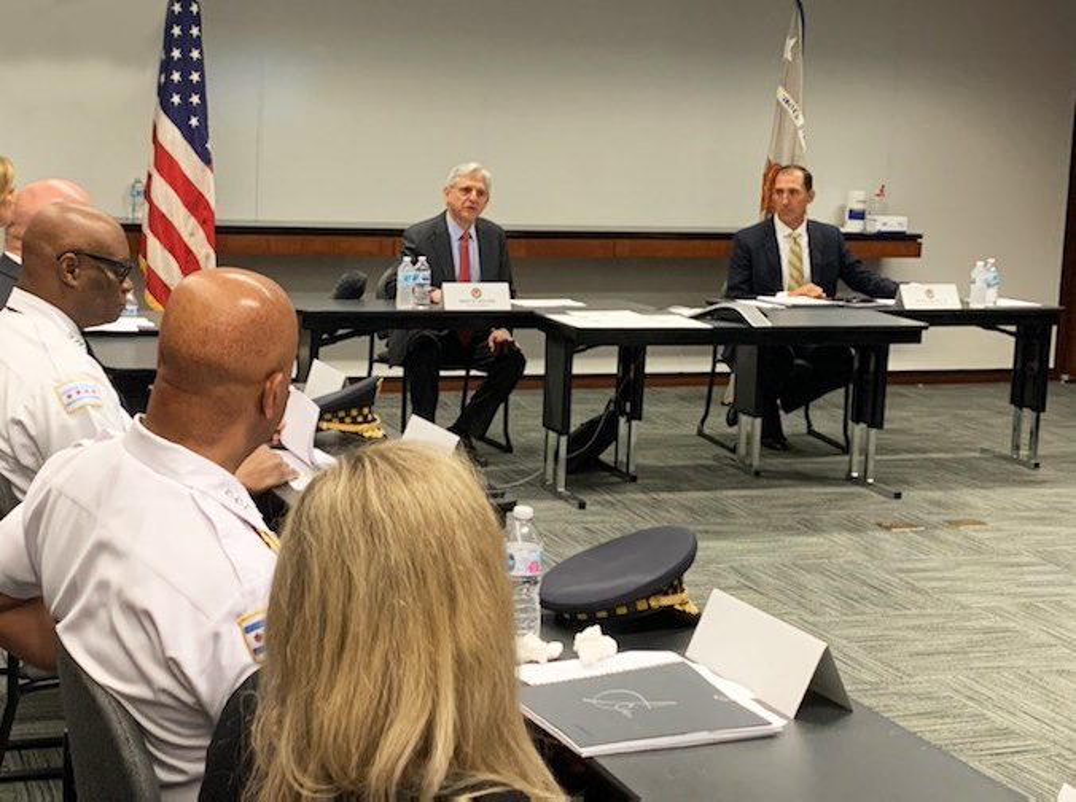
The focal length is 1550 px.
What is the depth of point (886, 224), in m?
9.734
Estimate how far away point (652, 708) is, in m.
2.107
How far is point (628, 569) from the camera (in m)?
2.518
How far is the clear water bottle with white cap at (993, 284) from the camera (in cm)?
729.7
